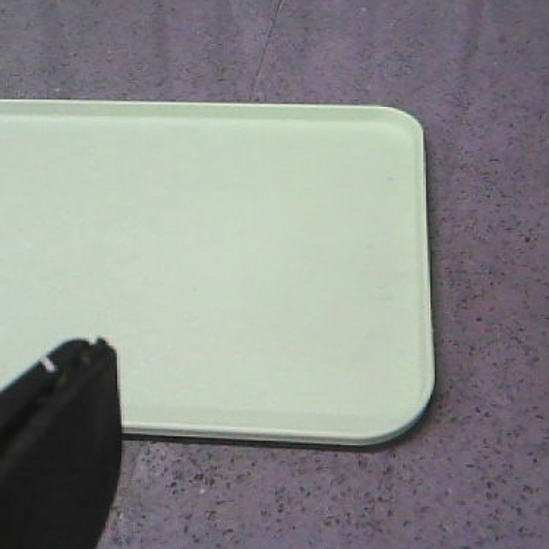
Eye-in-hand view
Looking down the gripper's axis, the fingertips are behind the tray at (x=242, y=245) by 277 mm.
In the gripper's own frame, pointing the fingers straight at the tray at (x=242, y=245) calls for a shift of 52 mm to the left and 105 mm down.
